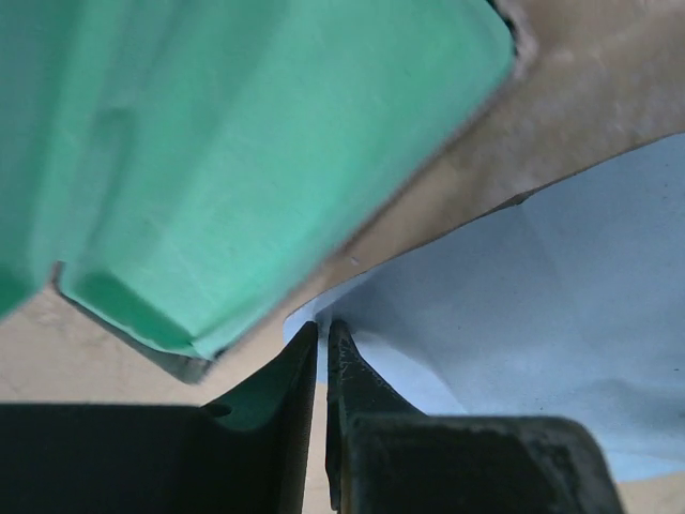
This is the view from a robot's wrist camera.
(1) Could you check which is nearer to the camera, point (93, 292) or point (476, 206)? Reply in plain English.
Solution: Point (476, 206) is the nearer one.
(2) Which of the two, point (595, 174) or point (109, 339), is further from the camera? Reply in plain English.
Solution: I think point (109, 339).
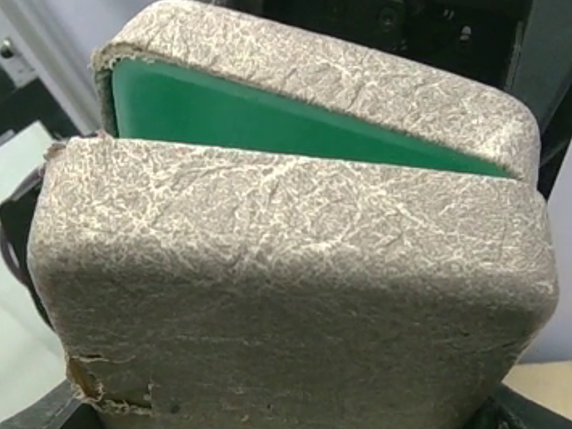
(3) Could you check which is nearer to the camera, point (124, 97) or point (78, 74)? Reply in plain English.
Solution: Point (124, 97) is the nearer one.
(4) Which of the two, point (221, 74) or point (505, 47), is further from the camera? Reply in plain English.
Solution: I think point (505, 47).
